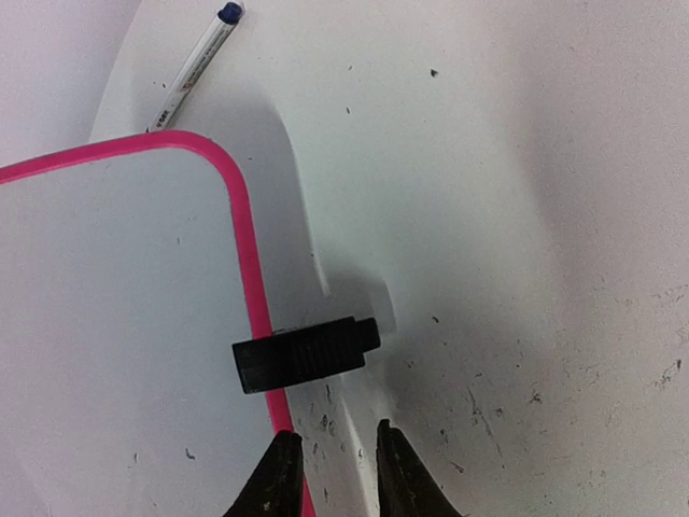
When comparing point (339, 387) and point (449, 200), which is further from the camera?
point (339, 387)

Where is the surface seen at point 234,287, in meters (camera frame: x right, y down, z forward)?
(-0.030, 0.008, 0.107)

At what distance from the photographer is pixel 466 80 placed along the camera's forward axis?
82mm

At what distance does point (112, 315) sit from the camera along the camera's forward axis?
9.9 centimetres

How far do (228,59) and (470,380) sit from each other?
0.168m

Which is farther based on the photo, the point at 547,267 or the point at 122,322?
the point at 122,322

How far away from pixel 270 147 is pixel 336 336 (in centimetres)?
7.8

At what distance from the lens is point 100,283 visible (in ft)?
0.326

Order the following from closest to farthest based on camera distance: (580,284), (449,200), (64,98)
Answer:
(580,284), (449,200), (64,98)

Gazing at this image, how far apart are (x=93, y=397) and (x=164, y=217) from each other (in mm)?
62

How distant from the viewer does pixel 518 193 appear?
0.077 meters

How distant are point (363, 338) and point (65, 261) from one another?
9.7cm

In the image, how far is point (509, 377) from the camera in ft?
0.259

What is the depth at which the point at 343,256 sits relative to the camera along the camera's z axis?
0.371 ft

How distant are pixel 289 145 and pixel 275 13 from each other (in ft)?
0.211

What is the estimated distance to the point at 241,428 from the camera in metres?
0.100

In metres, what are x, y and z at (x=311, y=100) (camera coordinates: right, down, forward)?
(-0.008, -0.054, 0.119)

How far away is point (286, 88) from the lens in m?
0.128

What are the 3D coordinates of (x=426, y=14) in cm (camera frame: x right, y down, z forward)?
(2.6, -6.9, 8.7)

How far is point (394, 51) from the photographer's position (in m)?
0.096

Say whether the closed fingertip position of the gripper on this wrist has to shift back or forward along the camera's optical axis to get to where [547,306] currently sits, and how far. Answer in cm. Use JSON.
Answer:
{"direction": "back", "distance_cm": 2.1}

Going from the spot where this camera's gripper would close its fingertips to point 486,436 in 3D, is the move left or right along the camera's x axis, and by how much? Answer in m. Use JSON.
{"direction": "right", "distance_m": 0.036}

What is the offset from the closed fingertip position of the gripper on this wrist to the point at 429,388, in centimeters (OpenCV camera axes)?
(2.3, -1.6, 0.1)

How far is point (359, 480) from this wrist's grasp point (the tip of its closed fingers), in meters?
0.032

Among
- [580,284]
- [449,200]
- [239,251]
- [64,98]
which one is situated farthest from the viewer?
[64,98]

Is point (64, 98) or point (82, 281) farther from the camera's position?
point (64, 98)

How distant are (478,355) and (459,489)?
0.042 metres
